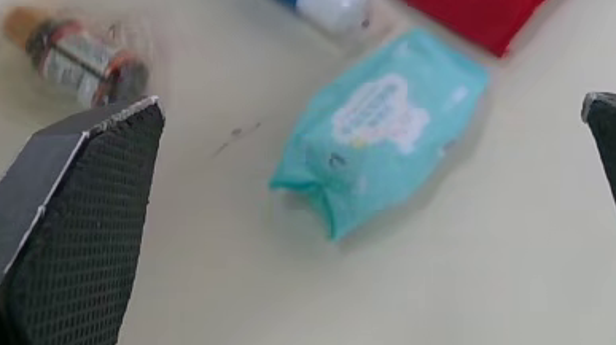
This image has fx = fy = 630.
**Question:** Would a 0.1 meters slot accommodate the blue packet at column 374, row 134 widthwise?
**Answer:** Yep.

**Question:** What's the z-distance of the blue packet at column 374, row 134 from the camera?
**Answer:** Roughly 230 millimeters.

